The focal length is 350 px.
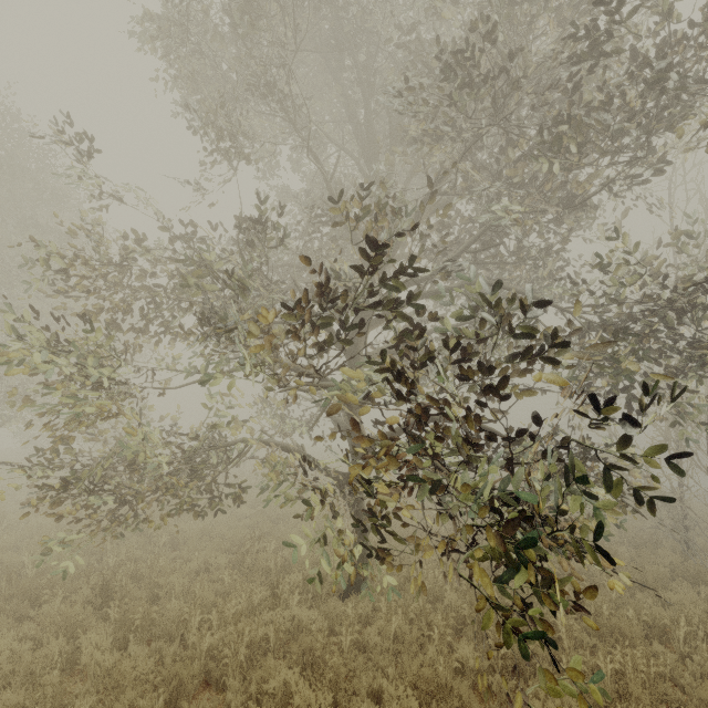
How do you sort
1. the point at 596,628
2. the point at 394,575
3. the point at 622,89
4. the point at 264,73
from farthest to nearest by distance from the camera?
the point at 394,575, the point at 264,73, the point at 622,89, the point at 596,628

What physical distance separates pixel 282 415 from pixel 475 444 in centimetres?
1023

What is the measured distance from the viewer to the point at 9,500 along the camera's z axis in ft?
42.8

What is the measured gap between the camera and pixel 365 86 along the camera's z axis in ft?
29.5

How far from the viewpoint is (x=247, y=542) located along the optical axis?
9492 millimetres

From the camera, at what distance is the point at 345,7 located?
25.5ft

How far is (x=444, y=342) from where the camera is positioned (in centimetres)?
334

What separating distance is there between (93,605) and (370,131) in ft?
40.8

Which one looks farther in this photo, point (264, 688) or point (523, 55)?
point (523, 55)

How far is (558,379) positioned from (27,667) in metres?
7.67

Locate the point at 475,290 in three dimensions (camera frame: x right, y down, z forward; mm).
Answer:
(1361, -715, 3977)

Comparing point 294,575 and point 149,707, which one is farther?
point 294,575

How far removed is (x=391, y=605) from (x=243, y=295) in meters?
6.35

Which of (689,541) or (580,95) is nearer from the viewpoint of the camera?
(580,95)

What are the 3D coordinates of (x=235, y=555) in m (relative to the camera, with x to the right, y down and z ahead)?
(-3.11, 5.28, 9.25)

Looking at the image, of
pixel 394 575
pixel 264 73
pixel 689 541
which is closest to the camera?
pixel 264 73

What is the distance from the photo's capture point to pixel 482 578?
2.21 m

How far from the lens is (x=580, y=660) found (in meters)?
2.90

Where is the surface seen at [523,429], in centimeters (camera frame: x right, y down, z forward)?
(149, 67, 312)

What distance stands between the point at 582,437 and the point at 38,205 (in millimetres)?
19536

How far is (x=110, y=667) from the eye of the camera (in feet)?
15.5

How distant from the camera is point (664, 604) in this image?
323 inches

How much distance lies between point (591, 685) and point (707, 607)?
8.15m
